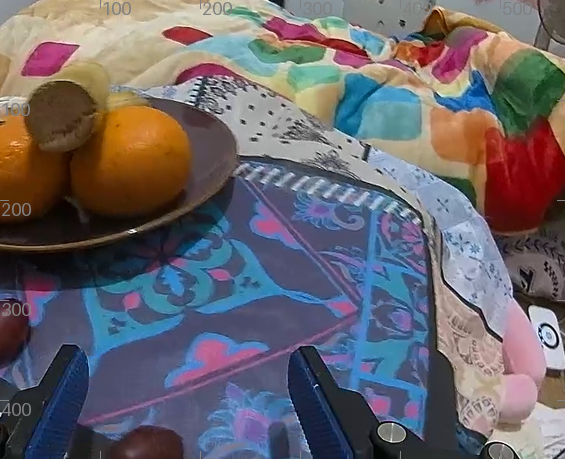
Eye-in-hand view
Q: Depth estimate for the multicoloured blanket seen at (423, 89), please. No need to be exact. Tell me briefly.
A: Looks like 0.57 m.
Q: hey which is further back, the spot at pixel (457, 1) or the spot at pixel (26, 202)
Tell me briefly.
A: It would be the spot at pixel (457, 1).
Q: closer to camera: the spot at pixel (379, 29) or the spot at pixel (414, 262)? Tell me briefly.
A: The nearer one is the spot at pixel (414, 262).
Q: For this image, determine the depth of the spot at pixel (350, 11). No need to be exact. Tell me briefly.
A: It's about 1.49 m away.
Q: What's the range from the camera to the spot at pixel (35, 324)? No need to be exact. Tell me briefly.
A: 0.14 m.
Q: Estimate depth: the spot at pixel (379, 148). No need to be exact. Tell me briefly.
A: 0.47 m from the camera.
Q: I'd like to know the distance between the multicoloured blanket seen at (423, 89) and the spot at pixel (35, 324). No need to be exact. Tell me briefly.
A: Around 0.60 m.
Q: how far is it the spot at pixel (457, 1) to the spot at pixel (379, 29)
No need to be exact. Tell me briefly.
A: Around 0.59 m.
